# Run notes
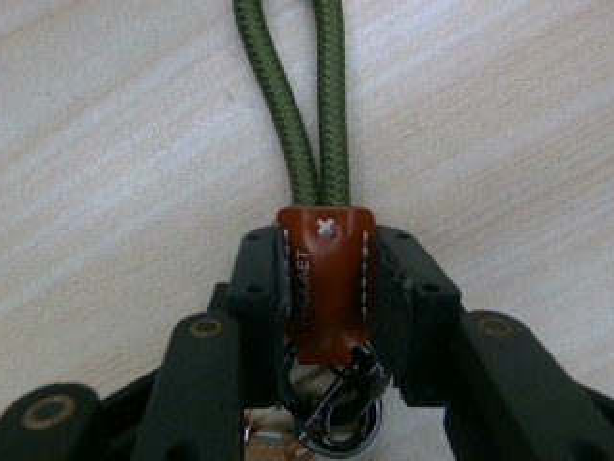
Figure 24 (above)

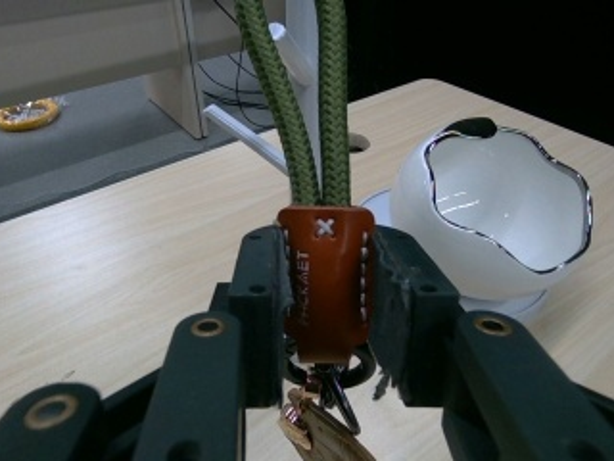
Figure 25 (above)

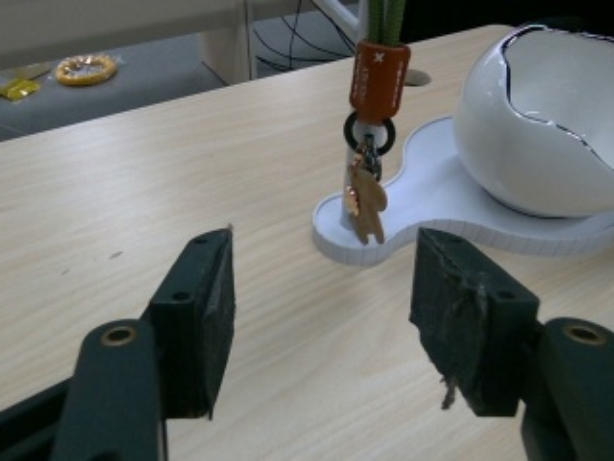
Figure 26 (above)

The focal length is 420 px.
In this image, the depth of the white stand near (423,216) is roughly 0.296 meters.
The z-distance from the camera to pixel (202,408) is 0.075 meters.
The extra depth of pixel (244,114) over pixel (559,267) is 0.145 meters.
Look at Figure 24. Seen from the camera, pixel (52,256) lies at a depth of 0.117 meters.
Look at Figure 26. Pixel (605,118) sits 0.312 meters from the camera.
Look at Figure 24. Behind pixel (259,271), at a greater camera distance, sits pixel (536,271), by 0.044 meters.
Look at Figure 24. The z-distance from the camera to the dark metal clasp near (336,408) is 0.100 meters.
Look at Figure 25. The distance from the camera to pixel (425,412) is 0.265 meters.
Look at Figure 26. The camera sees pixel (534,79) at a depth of 0.313 meters.
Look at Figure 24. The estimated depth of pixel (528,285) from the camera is 0.124 meters.
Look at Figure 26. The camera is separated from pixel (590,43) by 0.295 meters.
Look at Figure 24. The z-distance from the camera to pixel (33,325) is 0.119 meters.
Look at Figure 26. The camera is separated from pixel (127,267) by 0.272 meters.
